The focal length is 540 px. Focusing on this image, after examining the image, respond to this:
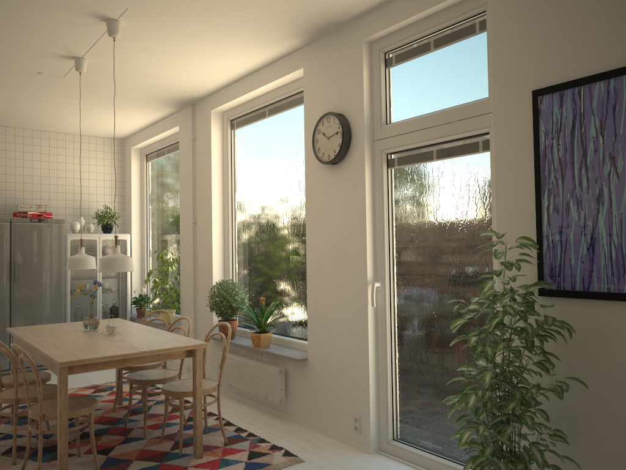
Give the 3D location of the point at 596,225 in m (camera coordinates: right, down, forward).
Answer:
(1.26, -0.02, 2.40)

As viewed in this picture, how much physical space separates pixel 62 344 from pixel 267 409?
1.77m

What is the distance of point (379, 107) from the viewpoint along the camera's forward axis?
3630 mm

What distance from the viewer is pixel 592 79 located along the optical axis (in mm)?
2416

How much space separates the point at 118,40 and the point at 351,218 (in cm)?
215

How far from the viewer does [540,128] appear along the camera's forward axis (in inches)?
103

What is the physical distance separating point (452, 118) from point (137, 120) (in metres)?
4.39

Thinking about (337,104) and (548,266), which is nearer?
(548,266)

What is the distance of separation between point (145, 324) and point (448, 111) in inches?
127

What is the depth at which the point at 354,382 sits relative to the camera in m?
3.69

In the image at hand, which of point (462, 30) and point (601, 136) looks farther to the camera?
point (462, 30)

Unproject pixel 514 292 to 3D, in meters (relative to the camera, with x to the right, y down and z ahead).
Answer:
(0.92, 0.28, 2.47)

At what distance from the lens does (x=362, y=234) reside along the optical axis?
3635mm

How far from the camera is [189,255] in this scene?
579 centimetres

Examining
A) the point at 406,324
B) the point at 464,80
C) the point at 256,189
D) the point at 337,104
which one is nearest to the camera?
the point at 464,80

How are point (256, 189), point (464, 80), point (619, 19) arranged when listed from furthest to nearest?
point (256, 189)
point (464, 80)
point (619, 19)

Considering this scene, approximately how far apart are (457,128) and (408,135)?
0.38 meters

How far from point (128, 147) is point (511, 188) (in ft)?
19.3

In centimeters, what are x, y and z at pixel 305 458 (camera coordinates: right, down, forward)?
(-5, 147, 351)

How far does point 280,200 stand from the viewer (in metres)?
4.73

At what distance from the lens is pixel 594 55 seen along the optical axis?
7.97 feet

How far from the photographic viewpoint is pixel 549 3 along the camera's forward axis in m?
2.60

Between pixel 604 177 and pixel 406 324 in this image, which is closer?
pixel 604 177
